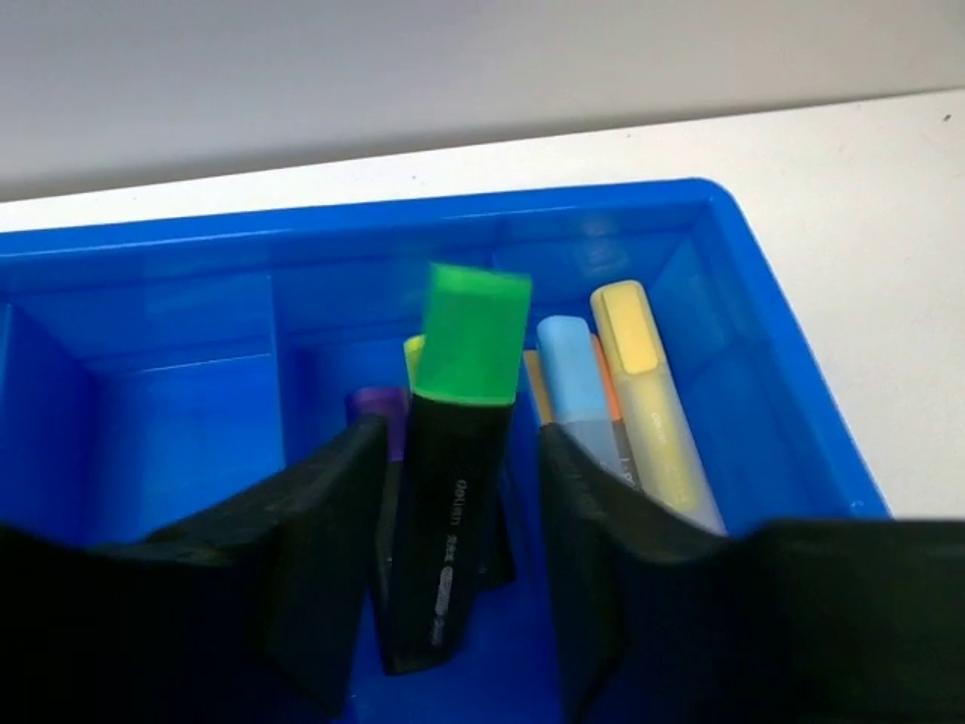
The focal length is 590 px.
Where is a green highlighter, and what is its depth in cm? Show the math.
Pixel: (463, 391)
Edge pixels: (402, 465), (496, 480)
Span in pixels = √((496 - 402)² + (480 - 465)²) = 95 px
Actual span ≈ 2.3 cm
Distance from the camera = focal length · actual span / span in pixels = 590 · 2.3 / 95 = 14.3 cm
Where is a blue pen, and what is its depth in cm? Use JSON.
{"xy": [570, 370], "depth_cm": 23.2}
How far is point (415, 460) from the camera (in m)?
0.142
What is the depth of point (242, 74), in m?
0.260
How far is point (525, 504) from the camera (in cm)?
22.6
